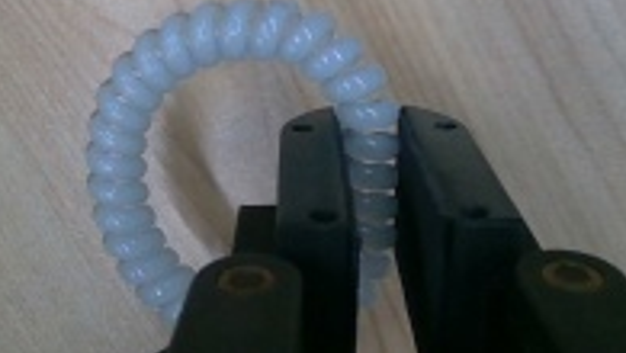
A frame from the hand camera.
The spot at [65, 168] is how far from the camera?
approx. 13.1 centimeters
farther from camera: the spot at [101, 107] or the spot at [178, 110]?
the spot at [178, 110]
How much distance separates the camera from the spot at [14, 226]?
approx. 13.4 centimeters
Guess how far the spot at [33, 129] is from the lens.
approx. 13.0 centimeters
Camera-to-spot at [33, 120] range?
approx. 12.9 centimeters
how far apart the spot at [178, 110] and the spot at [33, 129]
approx. 2.8 centimeters
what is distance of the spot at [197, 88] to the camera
approx. 12.7 centimeters
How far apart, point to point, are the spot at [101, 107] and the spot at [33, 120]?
approx. 4.4 centimeters
